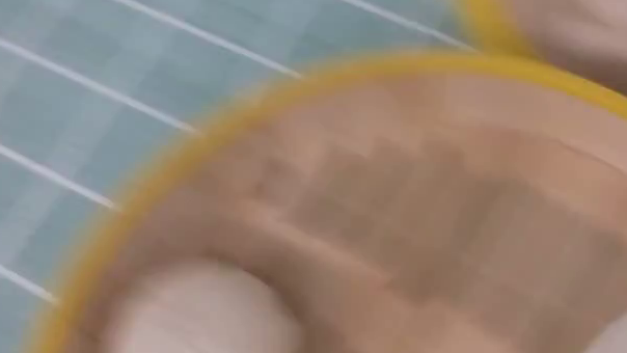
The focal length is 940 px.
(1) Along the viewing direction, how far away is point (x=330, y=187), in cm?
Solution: 31.2 cm.
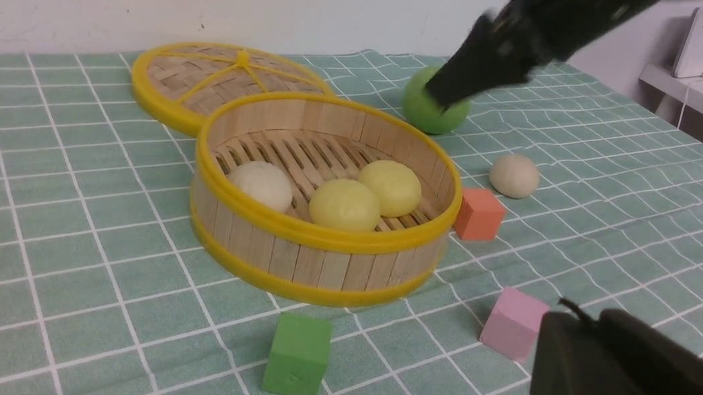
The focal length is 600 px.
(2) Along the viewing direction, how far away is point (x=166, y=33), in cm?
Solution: 74.1 cm.
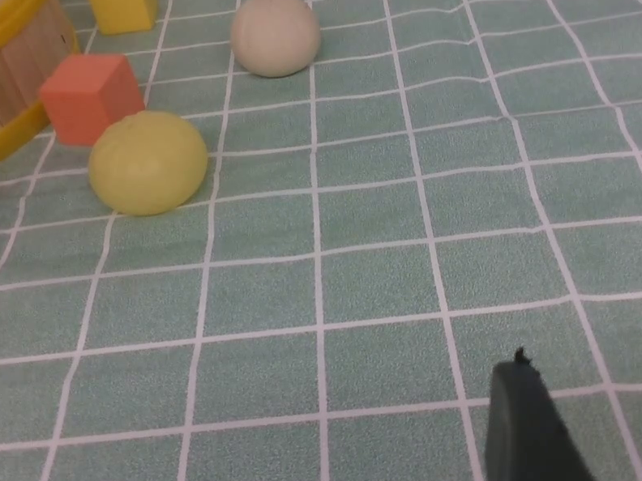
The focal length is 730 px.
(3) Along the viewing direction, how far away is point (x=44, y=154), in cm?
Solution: 40.6 cm.
